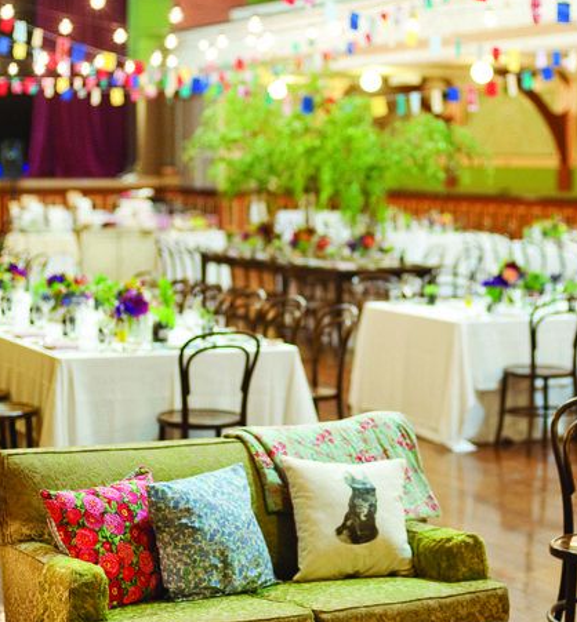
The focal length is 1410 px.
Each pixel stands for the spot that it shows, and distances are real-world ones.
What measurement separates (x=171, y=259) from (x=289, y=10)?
4.59 metres

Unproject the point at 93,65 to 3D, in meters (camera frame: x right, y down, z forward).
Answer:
(-2.72, -3.43, 19.65)

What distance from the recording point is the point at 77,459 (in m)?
4.13

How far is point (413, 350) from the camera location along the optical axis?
328 inches

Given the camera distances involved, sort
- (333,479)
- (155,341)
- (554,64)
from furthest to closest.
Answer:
(554,64) > (155,341) > (333,479)

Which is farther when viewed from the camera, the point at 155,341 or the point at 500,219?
the point at 500,219

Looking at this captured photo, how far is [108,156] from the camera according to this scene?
22223mm

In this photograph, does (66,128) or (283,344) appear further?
(66,128)

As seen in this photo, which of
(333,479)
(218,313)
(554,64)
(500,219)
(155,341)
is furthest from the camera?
(500,219)

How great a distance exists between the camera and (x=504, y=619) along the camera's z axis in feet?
13.1

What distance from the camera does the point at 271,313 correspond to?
1213 centimetres

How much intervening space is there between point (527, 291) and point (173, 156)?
1444 centimetres

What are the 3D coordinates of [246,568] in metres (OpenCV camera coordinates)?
(-0.12, 0.73, 4.02)

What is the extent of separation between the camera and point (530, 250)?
14116 mm

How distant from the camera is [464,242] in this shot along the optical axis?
47.8 feet

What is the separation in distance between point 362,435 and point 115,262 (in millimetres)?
12290

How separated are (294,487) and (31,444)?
2.83m

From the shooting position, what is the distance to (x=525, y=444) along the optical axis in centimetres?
815

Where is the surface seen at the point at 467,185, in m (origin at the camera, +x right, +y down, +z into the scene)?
(2.58, -1.81, 20.29)

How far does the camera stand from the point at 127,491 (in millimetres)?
4013

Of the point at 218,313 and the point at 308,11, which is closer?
the point at 218,313

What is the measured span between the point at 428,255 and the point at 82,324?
753cm

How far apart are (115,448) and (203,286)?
17.5 ft
